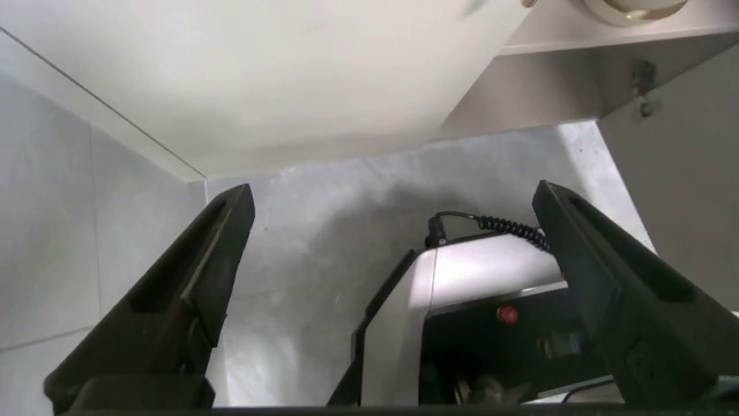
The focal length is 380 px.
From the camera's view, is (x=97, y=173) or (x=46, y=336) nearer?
(x=46, y=336)

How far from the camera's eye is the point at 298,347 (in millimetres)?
763

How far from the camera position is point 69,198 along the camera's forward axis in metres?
0.346

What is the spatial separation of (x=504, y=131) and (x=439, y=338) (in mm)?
423

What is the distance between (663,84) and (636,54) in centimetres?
7.8

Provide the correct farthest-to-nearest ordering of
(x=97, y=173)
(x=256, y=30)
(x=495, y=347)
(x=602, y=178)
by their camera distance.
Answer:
(x=602, y=178) → (x=495, y=347) → (x=97, y=173) → (x=256, y=30)

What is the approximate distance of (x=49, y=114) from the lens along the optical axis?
0.320 m

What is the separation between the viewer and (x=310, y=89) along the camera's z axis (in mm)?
385

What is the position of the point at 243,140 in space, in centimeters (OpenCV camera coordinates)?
(-16.1, -9.2, 48.2)

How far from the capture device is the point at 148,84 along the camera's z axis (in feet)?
1.043

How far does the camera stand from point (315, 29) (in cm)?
29.0

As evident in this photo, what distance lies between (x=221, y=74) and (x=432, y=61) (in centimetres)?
20.4

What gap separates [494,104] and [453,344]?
46.6 cm

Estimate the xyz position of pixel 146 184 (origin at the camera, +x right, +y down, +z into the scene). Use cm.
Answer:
(-29.8, -3.8, 50.0)

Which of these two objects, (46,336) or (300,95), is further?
(300,95)

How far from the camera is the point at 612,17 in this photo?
0.452 m

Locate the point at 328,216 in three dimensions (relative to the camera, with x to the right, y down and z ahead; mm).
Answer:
(-85, 9, 801)

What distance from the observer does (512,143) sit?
34.12 inches

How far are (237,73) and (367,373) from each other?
433 mm

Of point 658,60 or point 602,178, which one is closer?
point 658,60

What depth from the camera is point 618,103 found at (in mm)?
712

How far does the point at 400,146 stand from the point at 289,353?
1.527 feet

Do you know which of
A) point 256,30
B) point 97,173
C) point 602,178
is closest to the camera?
point 256,30
